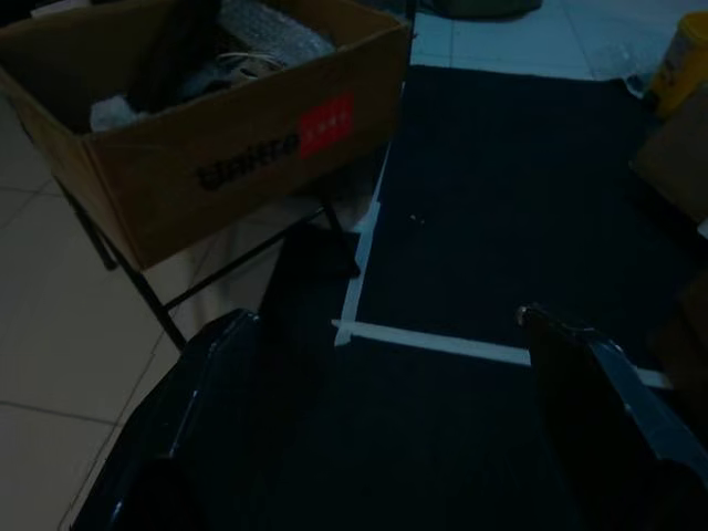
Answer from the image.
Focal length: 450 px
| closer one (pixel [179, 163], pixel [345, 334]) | pixel [179, 163] |
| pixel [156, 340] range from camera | 91.4 cm |
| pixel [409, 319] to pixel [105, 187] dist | 65.2 cm |
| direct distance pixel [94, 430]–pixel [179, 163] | 58.0 cm |
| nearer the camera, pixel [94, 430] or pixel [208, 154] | pixel [208, 154] |
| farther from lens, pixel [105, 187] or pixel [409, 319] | pixel [409, 319] |
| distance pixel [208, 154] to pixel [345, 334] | 52.2 cm |
